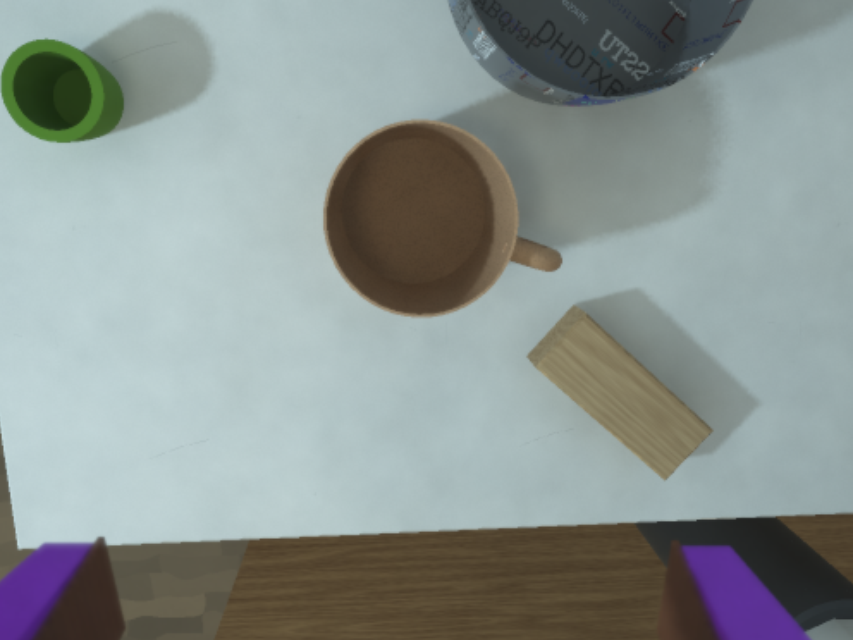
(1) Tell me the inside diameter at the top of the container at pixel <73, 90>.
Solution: 3.1 cm
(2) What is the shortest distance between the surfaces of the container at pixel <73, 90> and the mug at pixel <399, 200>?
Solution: 10.2 cm
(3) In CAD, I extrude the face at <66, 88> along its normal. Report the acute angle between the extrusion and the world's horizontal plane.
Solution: 89°
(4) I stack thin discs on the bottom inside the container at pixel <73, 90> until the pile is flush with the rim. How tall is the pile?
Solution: 3.3 cm
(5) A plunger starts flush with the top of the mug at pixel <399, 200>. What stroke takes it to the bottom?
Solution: 7.1 cm
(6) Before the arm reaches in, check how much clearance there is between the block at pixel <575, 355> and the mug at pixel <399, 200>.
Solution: 3.5 cm
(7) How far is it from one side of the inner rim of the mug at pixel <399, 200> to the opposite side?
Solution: 7.5 cm
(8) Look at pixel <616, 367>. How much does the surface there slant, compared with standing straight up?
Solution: 90°
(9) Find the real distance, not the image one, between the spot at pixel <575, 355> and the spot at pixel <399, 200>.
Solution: 11.5 cm
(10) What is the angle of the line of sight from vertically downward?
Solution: 12°
